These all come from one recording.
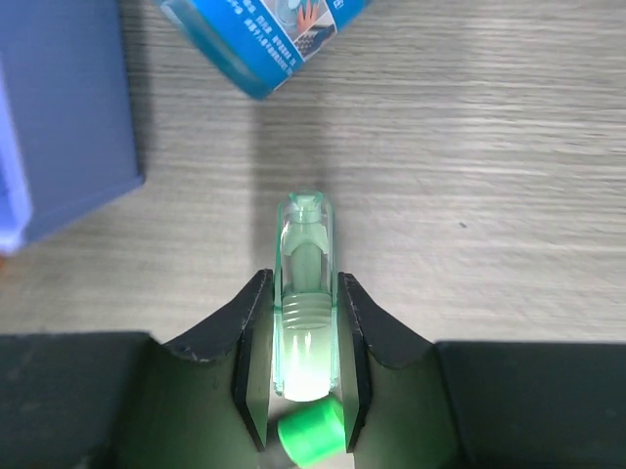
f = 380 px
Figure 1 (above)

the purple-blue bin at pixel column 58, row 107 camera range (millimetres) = 107
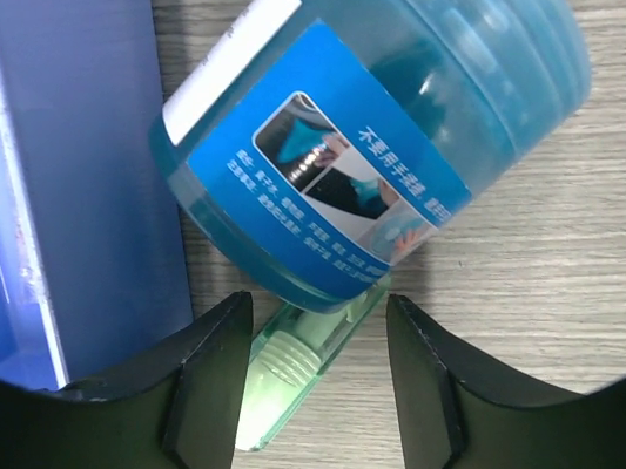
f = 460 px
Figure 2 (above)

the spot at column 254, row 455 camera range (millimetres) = 173
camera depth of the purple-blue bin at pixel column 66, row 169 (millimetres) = 96
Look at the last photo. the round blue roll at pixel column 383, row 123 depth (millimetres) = 78
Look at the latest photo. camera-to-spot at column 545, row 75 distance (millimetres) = 79
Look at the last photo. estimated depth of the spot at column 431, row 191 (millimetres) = 86
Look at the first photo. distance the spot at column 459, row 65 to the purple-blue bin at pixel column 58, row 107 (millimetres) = 136
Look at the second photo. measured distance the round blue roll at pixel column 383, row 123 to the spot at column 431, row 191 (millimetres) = 17
